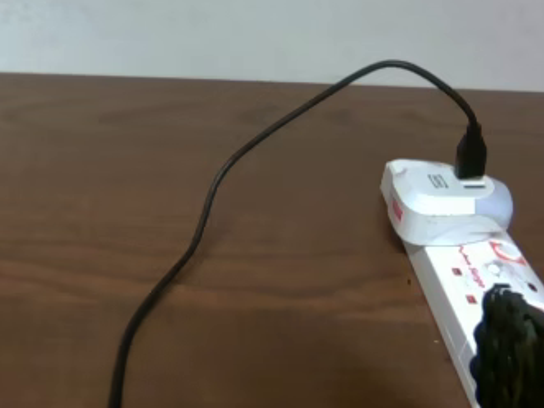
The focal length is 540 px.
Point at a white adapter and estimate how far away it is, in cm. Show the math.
Position in the image: (451, 211)
Endpoints: (425, 293), (520, 251)
Size in pixels = √((520 − 425)² + (293 − 251)²) = 104 px
Actual size ≈ 6.5 cm
Distance from the camera = focal length × actual size ÷ size in pixels = 540 × 6.5 ÷ 104 = 33.8 cm
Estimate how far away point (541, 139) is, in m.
0.503
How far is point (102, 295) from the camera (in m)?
0.328
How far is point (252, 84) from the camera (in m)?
0.603
